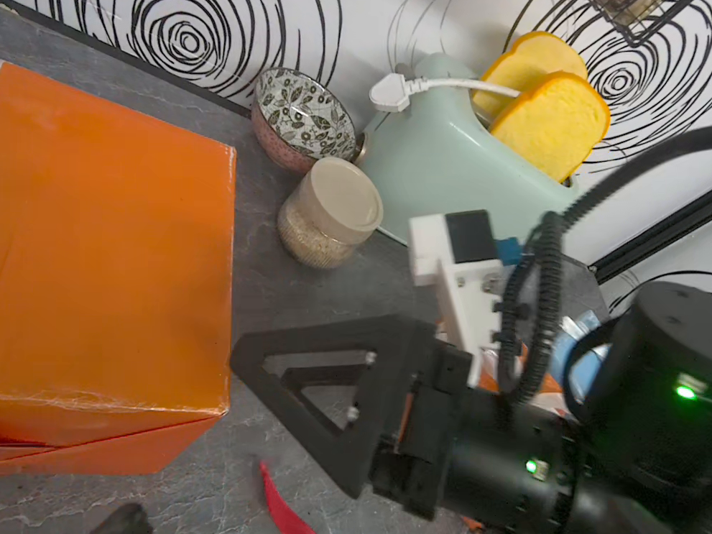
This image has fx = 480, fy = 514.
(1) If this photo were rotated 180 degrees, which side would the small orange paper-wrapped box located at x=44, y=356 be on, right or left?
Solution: right
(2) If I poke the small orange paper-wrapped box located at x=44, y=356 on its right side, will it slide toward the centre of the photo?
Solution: no
